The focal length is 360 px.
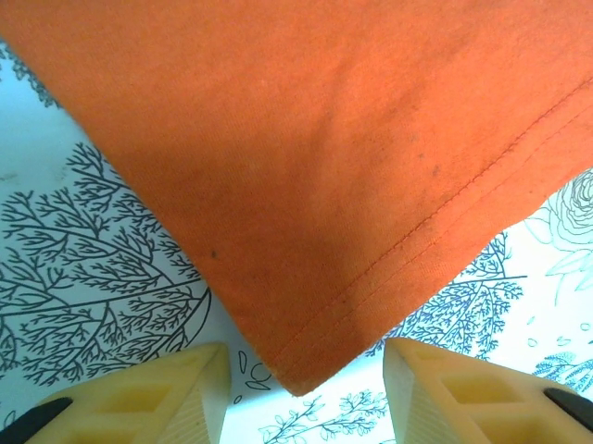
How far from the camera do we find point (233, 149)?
0.08 meters

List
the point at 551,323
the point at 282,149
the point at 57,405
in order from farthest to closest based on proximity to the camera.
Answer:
the point at 551,323
the point at 282,149
the point at 57,405

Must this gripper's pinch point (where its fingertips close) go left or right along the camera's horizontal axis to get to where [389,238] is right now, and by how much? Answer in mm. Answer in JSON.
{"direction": "right", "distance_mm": 22}

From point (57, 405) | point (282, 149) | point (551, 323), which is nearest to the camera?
point (57, 405)

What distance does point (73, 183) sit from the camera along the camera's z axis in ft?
0.24

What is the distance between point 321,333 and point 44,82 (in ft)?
0.27

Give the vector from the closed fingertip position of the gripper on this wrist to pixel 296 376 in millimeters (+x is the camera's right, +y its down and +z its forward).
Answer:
(-3, 7, 2)

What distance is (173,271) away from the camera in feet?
0.27

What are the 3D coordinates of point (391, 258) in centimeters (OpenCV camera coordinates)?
(2.4, 0.9, 9.5)

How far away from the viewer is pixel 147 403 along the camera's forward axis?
7.1cm

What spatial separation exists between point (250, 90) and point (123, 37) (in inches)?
1.00

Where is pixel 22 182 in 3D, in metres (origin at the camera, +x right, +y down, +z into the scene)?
(-0.054, -0.008, 0.070)

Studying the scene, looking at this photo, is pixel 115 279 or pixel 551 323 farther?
pixel 551 323

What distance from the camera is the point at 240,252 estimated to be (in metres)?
0.09

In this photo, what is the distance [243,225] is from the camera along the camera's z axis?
0.274 feet

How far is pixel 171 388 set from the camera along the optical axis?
6.8cm

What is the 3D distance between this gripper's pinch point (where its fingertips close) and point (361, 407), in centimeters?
3.4

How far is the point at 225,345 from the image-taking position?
0.296 feet

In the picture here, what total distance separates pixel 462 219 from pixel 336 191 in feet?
0.12

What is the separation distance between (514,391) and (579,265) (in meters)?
0.09

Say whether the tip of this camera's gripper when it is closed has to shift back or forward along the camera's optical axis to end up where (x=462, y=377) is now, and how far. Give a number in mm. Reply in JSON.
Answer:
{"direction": "back", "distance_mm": 24}

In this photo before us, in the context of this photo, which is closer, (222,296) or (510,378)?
(510,378)

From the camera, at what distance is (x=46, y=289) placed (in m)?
0.08

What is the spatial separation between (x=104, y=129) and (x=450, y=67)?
79mm

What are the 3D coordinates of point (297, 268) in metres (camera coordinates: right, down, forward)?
(0.000, 0.011, 0.089)

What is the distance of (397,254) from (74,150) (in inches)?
3.06

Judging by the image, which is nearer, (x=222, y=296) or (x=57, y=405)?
(x=57, y=405)
